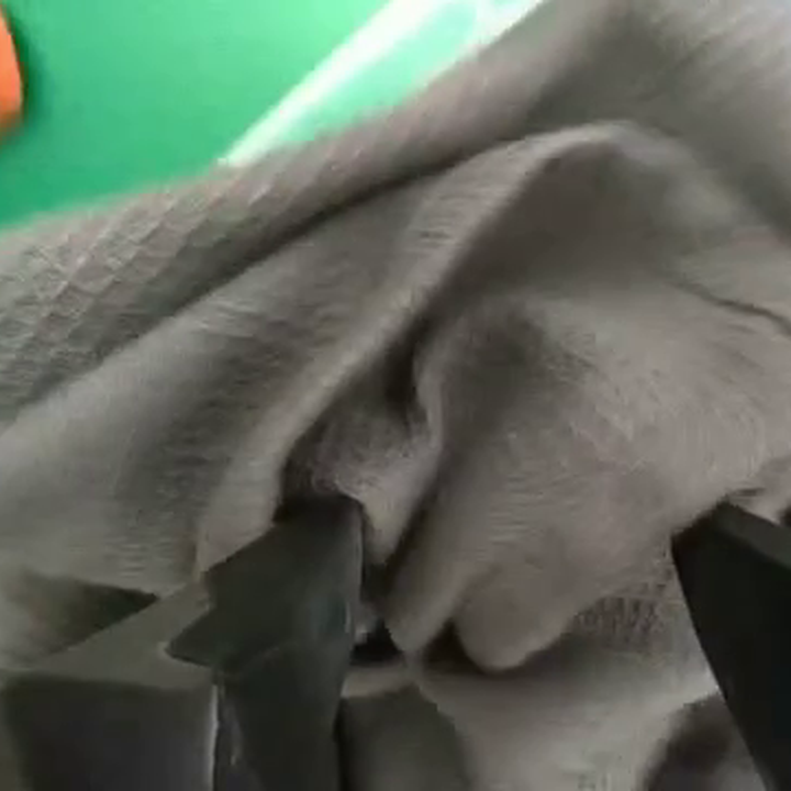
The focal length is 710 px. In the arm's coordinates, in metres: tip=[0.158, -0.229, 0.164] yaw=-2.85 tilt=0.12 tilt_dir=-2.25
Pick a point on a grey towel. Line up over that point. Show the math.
Grey towel: at (578, 299)
Spot straight below the gripper: (532, 519)
Offset right in the picture ≈ 0.006 m
Offset up in the picture ≈ 0.034 m
Picture right, in the arm's axes = (cos(yaw), sin(yaw)) = (cos(-2.85), sin(-2.85)) = (-0.958, -0.287)
Picture up, in the arm's axes = (-sin(yaw), cos(yaw)) = (0.287, -0.958)
Move = offset right · picture right + offset up · picture up = 0.006 · (-0.958, -0.287) + 0.034 · (0.287, -0.958) = (0.004, -0.034) m
Target = tip + move = (0.158, -0.229) + (0.004, -0.034) = (0.162, -0.263) m
Distance to move = √(0.004² + (-0.034)²) = 0.034 m
Lined up before moving (within 0.02 m)? 0.034 ≥ 0.02, so no
